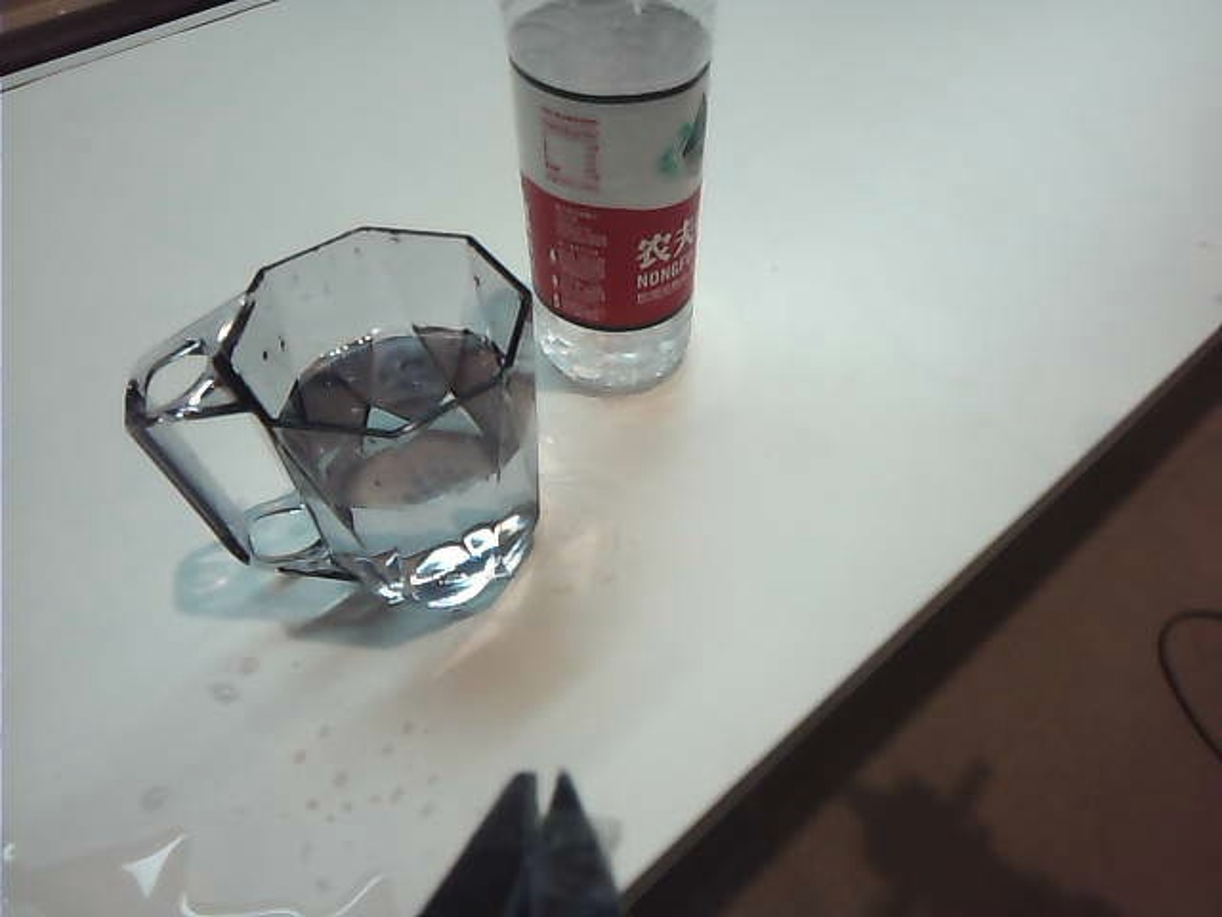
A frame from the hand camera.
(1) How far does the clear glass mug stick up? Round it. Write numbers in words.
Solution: Ten centimetres.
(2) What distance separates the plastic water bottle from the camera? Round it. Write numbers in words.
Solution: Twenty-seven centimetres.
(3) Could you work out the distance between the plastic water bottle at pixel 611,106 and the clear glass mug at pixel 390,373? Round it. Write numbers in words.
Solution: Eleven centimetres.
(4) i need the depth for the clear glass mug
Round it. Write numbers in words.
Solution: Twenty-seven centimetres.
